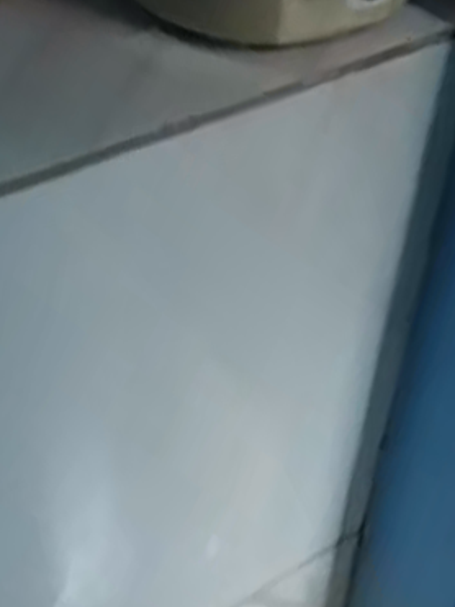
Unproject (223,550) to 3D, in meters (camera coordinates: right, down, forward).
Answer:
(-0.003, 0.225, 1.088)

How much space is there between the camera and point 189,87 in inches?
27.34

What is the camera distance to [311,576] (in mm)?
1208

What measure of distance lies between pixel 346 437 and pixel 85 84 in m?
0.471

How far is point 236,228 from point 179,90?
156 millimetres

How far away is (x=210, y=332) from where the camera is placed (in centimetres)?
91.8

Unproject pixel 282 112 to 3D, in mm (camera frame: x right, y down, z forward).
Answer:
(34, -119, 702)

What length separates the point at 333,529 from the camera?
112.2 centimetres

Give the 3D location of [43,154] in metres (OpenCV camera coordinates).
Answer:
(-0.108, -0.088, 0.672)

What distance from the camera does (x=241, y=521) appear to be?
1.068 meters

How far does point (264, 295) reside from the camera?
890mm

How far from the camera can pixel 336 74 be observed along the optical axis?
70.9 cm

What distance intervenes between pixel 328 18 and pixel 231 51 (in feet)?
0.209

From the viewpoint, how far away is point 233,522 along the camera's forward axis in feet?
3.508

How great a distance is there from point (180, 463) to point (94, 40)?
427 millimetres

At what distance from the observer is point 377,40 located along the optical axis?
0.707 metres
